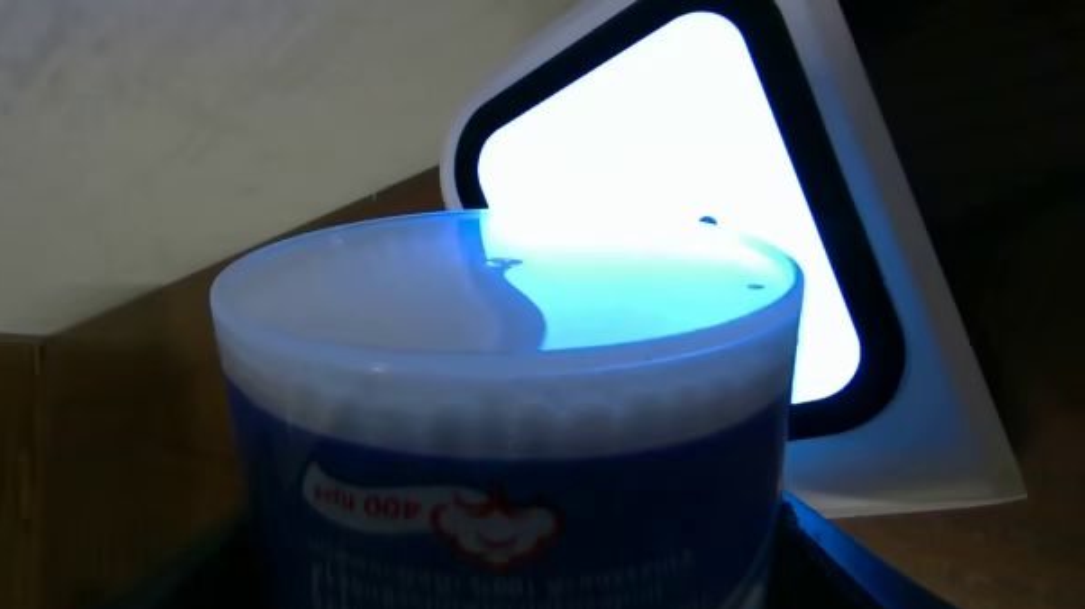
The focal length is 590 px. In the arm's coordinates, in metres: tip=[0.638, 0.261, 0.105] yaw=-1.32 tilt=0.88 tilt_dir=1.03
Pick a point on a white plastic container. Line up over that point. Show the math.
White plastic container: at (510, 388)
Spot straight below the gripper: (501, 536)
Gap right in the image ~ 0.029 m
Gap up in the image ~ 0.022 m
Image right, in the arm's axes = (cos(yaw), sin(yaw)) = (cos(-1.32), sin(-1.32)) = (0.248, -0.969)
Image up, in the arm's axes = (-sin(yaw), cos(yaw)) = (0.969, 0.248)
Move = gap right * image right + gap up * image up = 0.029 * (0.248, -0.969) + 0.022 * (0.969, 0.248) = (0.029, -0.023) m
Goal = tip + move = (0.638, 0.261) + (0.029, -0.023) = (0.667, 0.238) m
Length of the move = sqrt(0.029**2 + (-0.023)**2) = 0.037 m
Lined up already (within 0.02 m)? 0.037 >= 0.02, so no
